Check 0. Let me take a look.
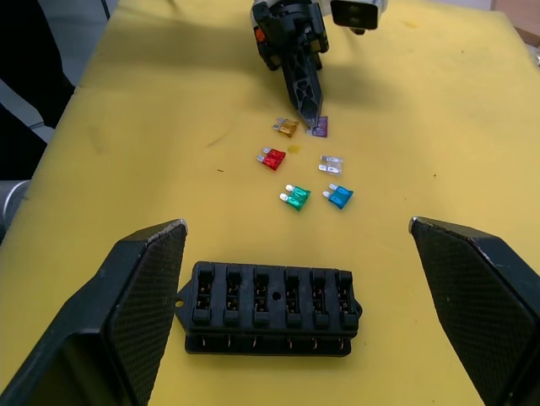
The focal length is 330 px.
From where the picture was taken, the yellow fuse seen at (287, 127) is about eleven inches away.
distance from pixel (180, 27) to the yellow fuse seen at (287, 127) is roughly seven inches
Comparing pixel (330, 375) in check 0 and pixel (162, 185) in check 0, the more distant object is pixel (162, 185) in check 0.
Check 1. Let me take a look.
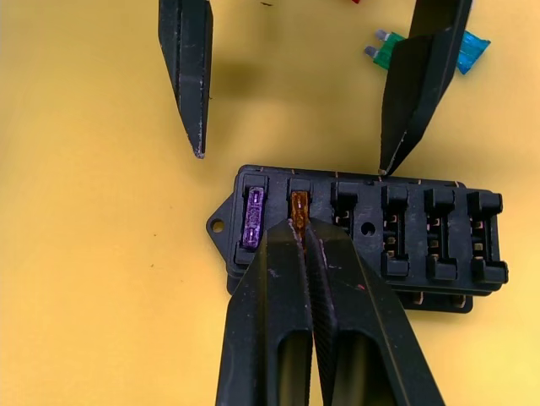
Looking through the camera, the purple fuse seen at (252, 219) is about four inches away.
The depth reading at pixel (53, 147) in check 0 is nine inches.
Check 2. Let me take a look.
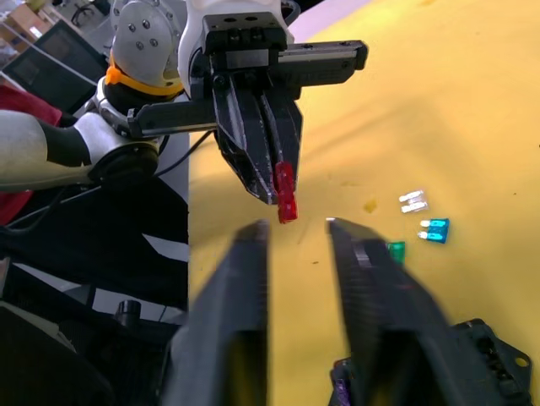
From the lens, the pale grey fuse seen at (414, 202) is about ten inches away.
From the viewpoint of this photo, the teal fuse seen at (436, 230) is nine inches away.
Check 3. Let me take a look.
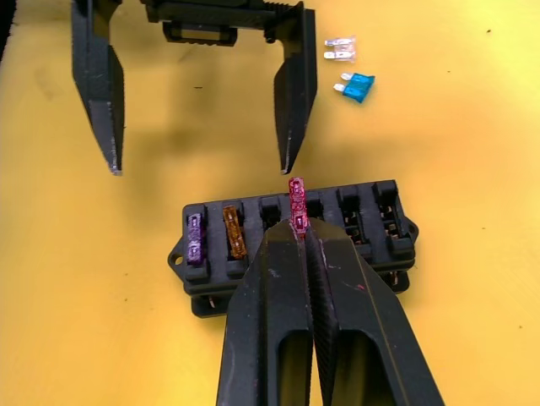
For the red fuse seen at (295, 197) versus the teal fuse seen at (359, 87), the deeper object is the teal fuse.
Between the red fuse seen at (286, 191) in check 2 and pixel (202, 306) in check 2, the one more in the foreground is pixel (202, 306) in check 2.
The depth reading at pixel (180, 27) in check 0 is fourteen inches.
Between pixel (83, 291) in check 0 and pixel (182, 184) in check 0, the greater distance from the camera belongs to pixel (182, 184) in check 0.
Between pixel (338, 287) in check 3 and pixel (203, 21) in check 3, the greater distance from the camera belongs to pixel (203, 21) in check 3.
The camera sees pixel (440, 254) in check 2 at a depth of nine inches.
